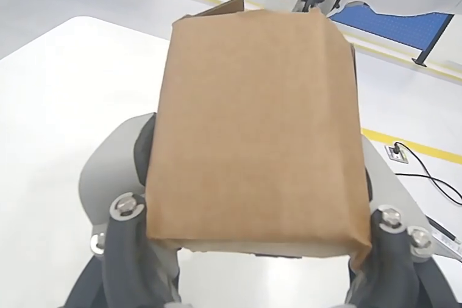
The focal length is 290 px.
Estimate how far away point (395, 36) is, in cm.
298.6
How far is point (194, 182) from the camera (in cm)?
8.6
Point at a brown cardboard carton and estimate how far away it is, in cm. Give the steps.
Position in the image: (256, 161)
Opposite edges: (157, 118), (360, 138)
Apparent span = sqrt((360 - 157)**2 + (138 - 118)**2) = 204 px
Actual span ~ 6.7 cm
Depth = focal length * actual span / apparent span = 290 * 6.7 / 204 = 9.5 cm
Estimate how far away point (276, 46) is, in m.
0.101
